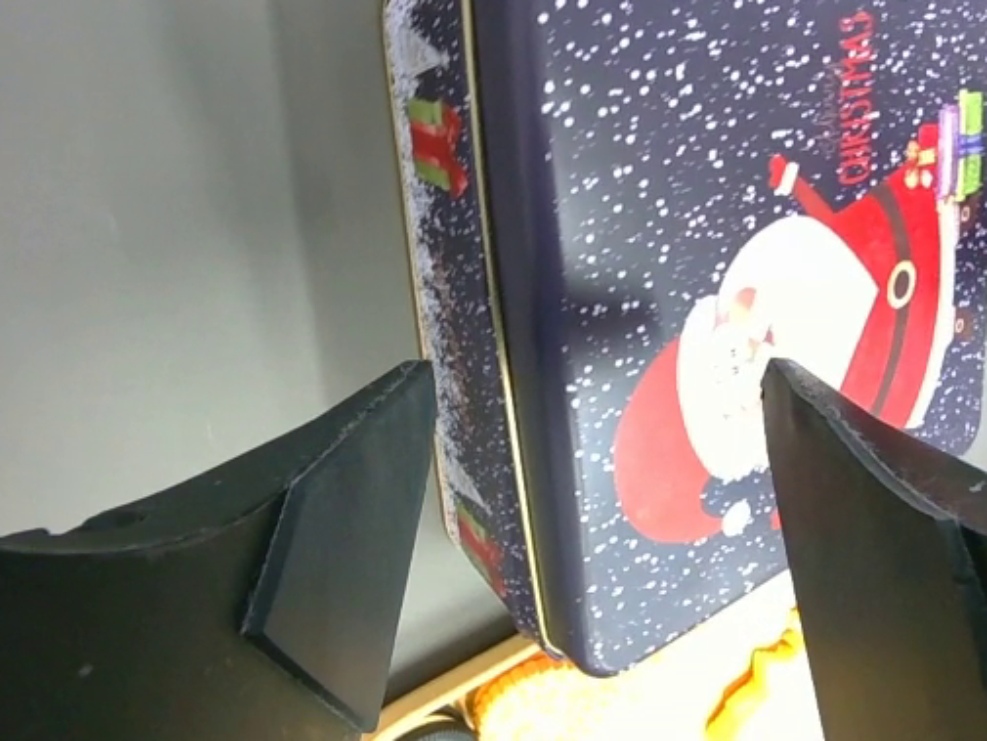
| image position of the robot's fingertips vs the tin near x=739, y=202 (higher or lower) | lower |
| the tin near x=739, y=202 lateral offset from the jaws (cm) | 3.1 to the right |
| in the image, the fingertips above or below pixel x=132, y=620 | above |
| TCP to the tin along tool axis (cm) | 3.9 |
